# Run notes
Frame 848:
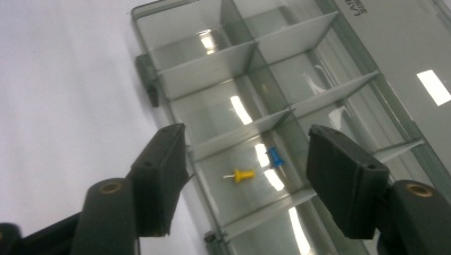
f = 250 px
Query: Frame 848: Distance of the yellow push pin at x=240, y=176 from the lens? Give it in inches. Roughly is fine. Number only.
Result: 6
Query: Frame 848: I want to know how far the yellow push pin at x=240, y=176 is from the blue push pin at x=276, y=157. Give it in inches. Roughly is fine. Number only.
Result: 1
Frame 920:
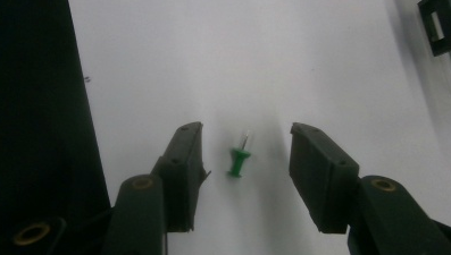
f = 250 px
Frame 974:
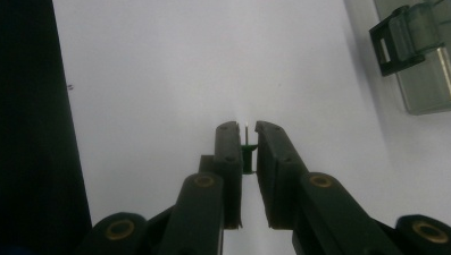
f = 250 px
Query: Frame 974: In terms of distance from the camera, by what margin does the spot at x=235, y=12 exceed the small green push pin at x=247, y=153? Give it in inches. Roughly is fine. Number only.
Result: 1
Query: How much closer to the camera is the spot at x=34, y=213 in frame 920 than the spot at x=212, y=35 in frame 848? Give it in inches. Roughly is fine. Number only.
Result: 4
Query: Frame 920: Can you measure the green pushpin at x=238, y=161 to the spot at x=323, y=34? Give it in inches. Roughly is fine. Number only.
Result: 3
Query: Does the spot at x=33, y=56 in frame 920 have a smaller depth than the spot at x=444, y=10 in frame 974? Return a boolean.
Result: False
